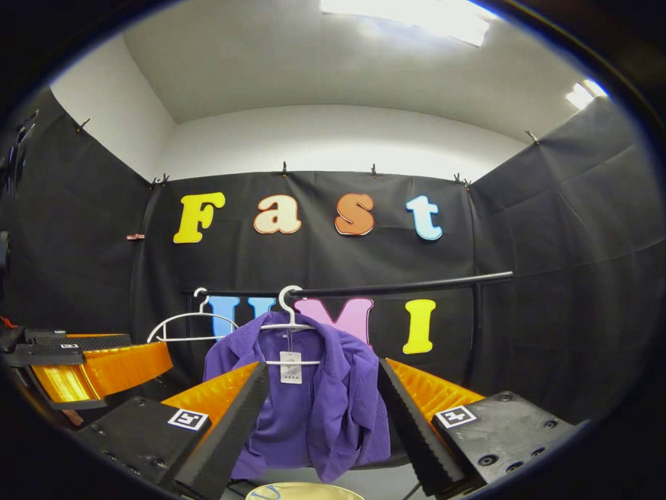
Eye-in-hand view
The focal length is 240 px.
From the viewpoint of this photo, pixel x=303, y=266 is 38.7 inches away.
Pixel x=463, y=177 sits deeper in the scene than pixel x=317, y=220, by 11.4 inches.
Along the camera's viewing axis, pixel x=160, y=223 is 38.7 inches out.
